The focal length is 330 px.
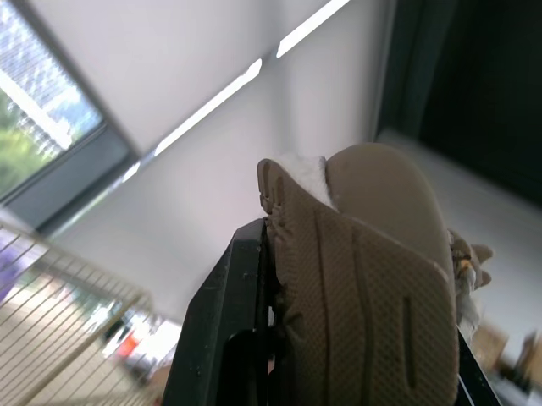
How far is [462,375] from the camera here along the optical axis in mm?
66

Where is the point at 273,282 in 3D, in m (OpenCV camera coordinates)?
(0.000, 0.017, 0.071)

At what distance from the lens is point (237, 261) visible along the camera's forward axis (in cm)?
7.2

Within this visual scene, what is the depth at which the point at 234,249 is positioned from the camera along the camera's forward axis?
0.077m

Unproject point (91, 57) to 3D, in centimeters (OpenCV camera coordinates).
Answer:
(-46.3, -37.3, 84.7)

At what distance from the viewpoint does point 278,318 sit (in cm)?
6.6

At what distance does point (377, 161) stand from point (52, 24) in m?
0.960

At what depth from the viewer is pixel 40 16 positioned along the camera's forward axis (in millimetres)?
750

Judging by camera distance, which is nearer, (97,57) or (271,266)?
(271,266)

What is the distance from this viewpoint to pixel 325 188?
0.235 ft

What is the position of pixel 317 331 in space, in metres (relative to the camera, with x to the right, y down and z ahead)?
(0.008, 0.023, 0.060)

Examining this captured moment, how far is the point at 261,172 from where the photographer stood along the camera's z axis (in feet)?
0.282

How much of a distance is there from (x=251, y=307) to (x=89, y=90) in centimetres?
101.8

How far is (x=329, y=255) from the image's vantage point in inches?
2.38

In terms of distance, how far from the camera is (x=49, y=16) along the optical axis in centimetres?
75.3

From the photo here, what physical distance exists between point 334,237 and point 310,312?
0.048 ft

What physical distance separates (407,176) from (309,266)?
0.029 m

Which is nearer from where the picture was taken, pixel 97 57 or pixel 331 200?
pixel 331 200

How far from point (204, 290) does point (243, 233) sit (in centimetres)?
2.1
